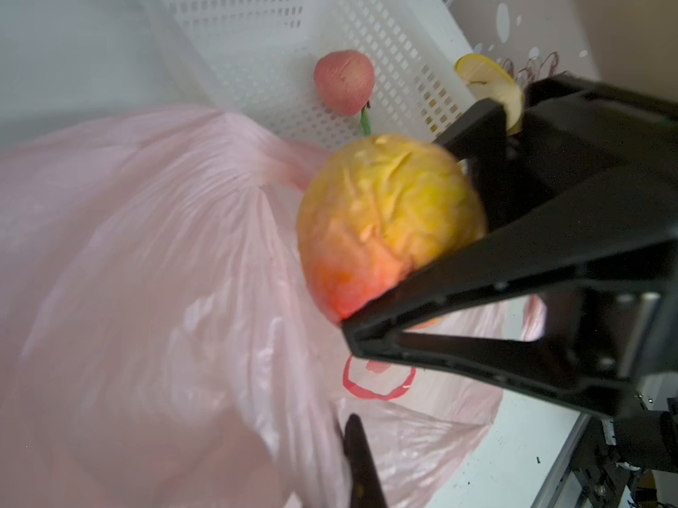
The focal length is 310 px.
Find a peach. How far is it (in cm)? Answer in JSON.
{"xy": [344, 76], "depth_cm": 33.8}
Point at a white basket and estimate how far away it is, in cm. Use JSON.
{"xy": [259, 38], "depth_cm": 35.3}
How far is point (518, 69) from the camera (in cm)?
63.4
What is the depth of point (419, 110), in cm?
37.5
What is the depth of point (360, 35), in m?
0.384
